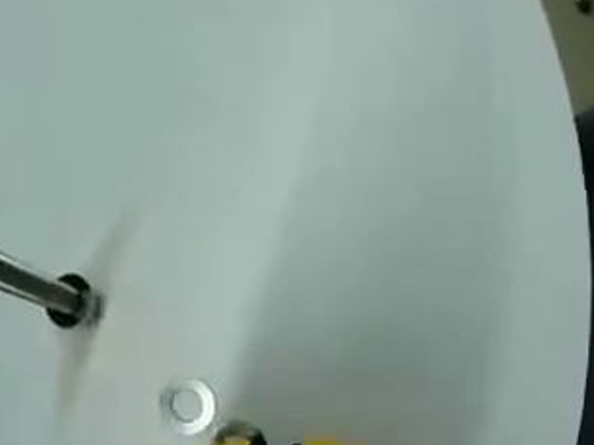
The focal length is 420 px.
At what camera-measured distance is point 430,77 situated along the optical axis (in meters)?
0.178

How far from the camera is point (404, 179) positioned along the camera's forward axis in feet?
0.519

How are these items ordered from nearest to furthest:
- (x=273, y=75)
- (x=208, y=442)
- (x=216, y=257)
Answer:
(x=208, y=442), (x=216, y=257), (x=273, y=75)

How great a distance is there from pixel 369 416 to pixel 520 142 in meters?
0.135

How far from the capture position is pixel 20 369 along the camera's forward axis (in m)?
0.126

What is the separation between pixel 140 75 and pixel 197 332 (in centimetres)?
12.1

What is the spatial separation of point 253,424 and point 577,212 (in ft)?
0.530

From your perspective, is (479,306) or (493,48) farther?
(493,48)

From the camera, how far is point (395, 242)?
0.487 feet

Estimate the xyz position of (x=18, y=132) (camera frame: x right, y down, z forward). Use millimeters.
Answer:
(-133, -47, 165)

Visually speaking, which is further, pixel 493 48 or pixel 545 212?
pixel 493 48

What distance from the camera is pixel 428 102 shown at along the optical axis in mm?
173

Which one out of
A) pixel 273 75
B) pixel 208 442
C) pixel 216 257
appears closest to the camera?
pixel 208 442

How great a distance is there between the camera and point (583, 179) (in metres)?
0.162

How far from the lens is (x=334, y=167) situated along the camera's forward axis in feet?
0.522

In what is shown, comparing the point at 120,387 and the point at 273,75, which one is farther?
the point at 273,75

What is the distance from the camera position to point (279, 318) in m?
0.138

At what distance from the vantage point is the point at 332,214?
0.152 m

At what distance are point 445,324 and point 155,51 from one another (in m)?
0.175

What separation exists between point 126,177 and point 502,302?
0.154 m

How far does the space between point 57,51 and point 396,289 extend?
0.673 feet

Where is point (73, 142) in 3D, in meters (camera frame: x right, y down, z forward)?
(-0.098, -0.038, 0.162)

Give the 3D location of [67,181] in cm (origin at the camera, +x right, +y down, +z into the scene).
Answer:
(-9.6, -1.9, 15.5)
